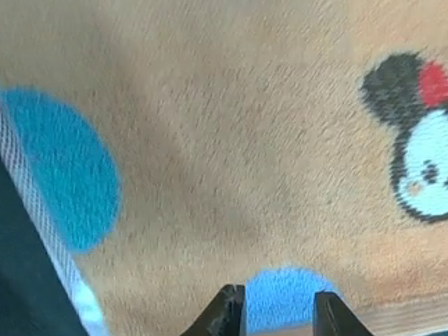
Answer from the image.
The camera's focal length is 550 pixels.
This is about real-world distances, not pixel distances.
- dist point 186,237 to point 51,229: 3.9 cm.
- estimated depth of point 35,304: 18.4 cm.
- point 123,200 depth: 16.1 cm.
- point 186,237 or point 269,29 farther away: Point 186,237.
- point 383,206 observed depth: 16.5 cm.
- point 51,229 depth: 16.4 cm.
